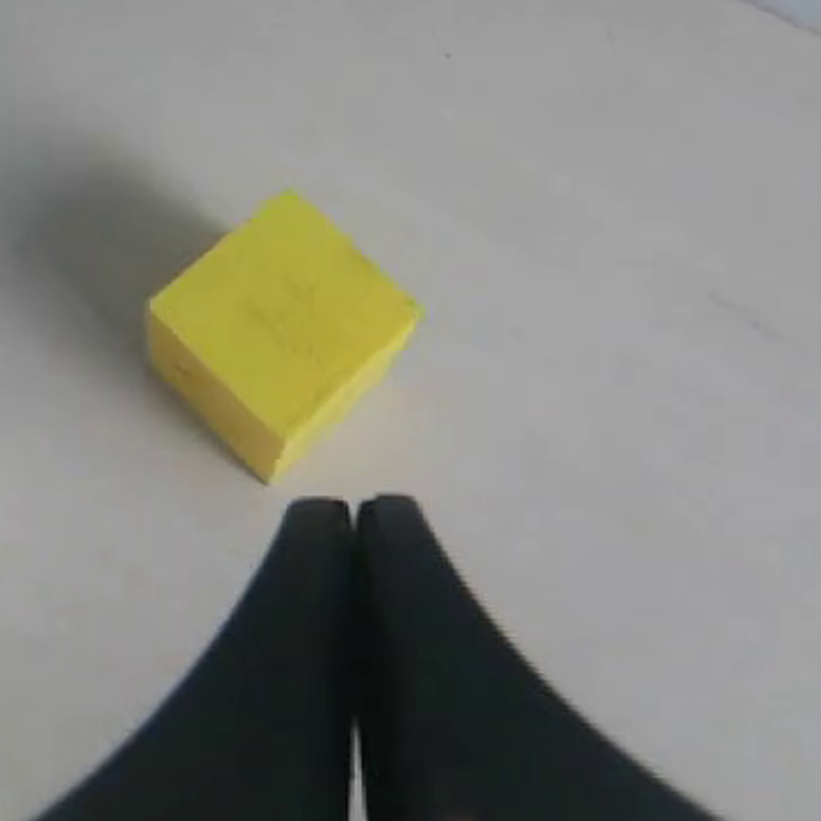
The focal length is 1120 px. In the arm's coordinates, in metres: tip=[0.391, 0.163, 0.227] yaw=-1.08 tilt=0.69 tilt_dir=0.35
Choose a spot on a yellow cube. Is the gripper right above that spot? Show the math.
Yellow cube: pixel (285, 324)
Spot straight below the gripper: (234, 628)
Error right in the picture ≈ 0.009 m
Error up in the picture ≈ 0.086 m
Picture right, in the arm's axes = (cos(yaw), sin(yaw)) = (cos(-1.08), sin(-1.08)) = (0.471, -0.882)
Picture up, in the arm's axes = (-sin(yaw), cos(yaw)) = (0.882, 0.471)
Move = error right · picture right + error up · picture up = 0.009 · (0.471, -0.882) + 0.086 · (0.882, 0.471) = (0.080, 0.033) m
Goal = tip + move = (0.391, 0.163) + (0.080, 0.033) = (0.471, 0.196) m
Length of the move = √(0.080² + 0.033²) = 0.087 m
Lined up (within 0.02 m)? 0.087 ≥ 0.02, so no
